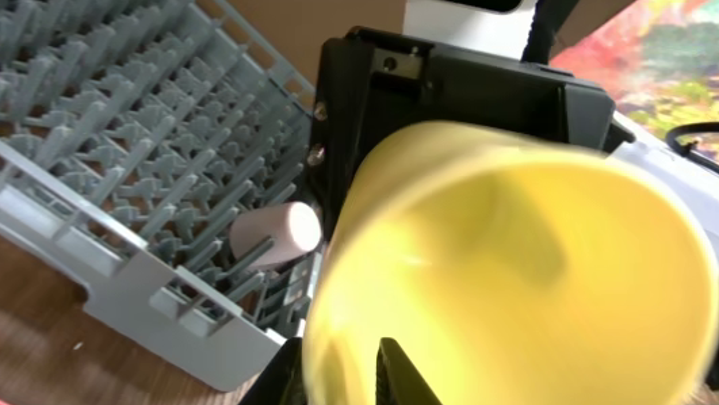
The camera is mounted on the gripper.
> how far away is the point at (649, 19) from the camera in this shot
Approximately 226.7 centimeters
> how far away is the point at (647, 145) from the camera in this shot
Approximately 26.6 centimeters
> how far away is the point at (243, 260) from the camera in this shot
Approximately 47.1 centimeters
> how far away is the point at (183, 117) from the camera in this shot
Approximately 56.6 centimeters
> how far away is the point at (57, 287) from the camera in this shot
Approximately 36.4 centimeters
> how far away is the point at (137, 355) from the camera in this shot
Approximately 38.4 centimeters
